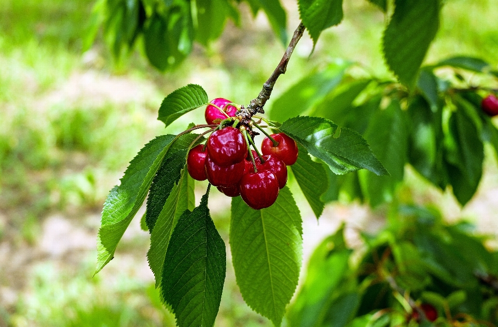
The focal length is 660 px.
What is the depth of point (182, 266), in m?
0.40
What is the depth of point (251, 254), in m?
0.45
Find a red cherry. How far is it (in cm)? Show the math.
Pixel: (259, 189)
Edge pixels: (241, 196), (278, 181)
Size in pixels = sqrt((278 - 241)**2 + (196 - 181)**2) = 40 px
True size ~ 2.3 cm
Depth = focal length * true size / size in pixels = 660 * 2.3 / 40 = 37.9 cm
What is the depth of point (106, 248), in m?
0.39
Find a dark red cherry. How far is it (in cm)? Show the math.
Pixel: (226, 146)
Edge pixels: (207, 148), (246, 145)
Size in pixels = sqrt((246 - 207)**2 + (148 - 145)**2) = 39 px
True size ~ 2.2 cm
Depth = focal length * true size / size in pixels = 660 * 2.2 / 39 = 37.2 cm
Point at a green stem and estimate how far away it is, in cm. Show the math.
Pixel: (249, 149)
Edge pixels: (243, 128), (256, 172)
Size in pixels = sqrt((256 - 243)**2 + (172 - 128)**2) = 46 px
True size ~ 2.8 cm
Depth = focal length * true size / size in pixels = 660 * 2.8 / 46 = 40.2 cm
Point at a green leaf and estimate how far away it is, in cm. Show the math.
Pixel: (128, 197)
Edge pixels: (95, 273), (164, 135)
Size in pixels = sqrt((164 - 95)**2 + (273 - 135)**2) = 154 px
True size ~ 9.0 cm
Depth = focal length * true size / size in pixels = 660 * 9.0 / 154 = 38.6 cm
